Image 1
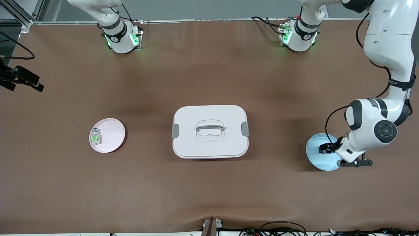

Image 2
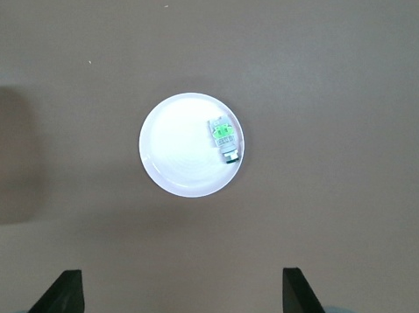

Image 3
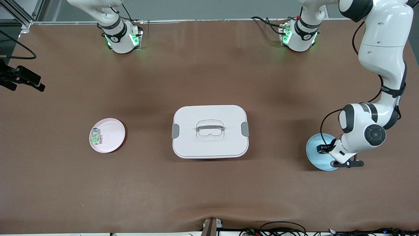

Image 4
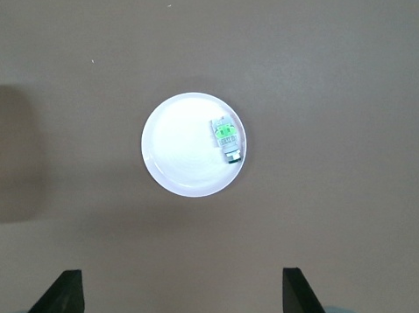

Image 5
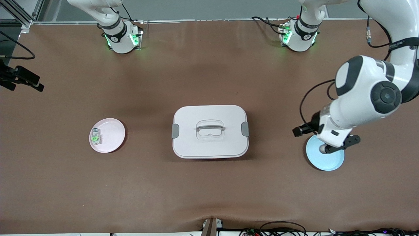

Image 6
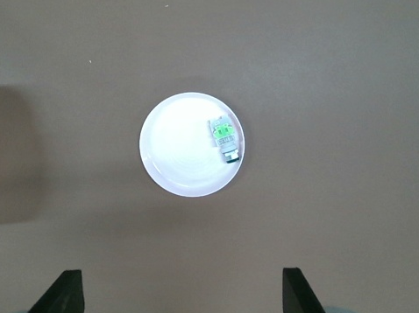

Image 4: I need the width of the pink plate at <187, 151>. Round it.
7 in

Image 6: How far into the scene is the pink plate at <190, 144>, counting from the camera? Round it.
24 in

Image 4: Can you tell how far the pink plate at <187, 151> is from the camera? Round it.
24 in

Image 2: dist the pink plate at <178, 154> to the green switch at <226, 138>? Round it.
4 in

